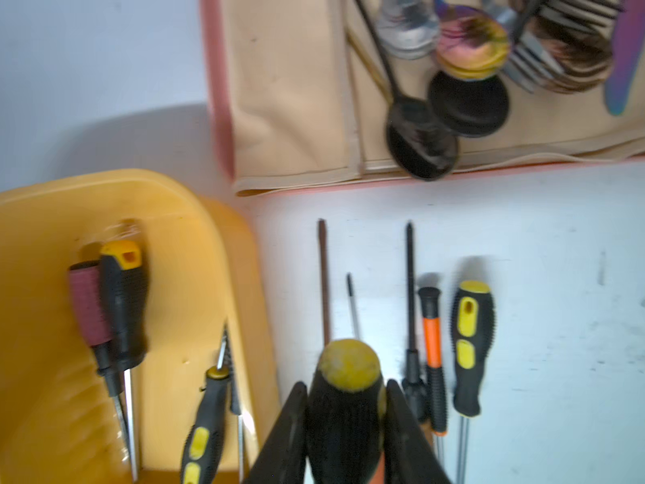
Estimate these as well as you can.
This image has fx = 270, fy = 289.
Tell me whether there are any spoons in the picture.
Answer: Yes, there are.
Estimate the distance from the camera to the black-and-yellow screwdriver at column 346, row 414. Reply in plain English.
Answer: It's 7.3 centimeters away.
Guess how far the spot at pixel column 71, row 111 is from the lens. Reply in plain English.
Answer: Estimated at 21.9 centimeters.
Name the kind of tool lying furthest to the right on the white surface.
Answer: A screwdriver.
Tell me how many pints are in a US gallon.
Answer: Eight pints.
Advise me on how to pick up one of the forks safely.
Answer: Hold it by the handle, not the tines.
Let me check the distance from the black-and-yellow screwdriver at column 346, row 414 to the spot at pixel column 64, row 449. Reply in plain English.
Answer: Straight line: 23.6 centimeters.
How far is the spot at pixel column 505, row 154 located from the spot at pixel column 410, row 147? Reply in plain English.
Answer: That's roughly 6.3 centimeters.
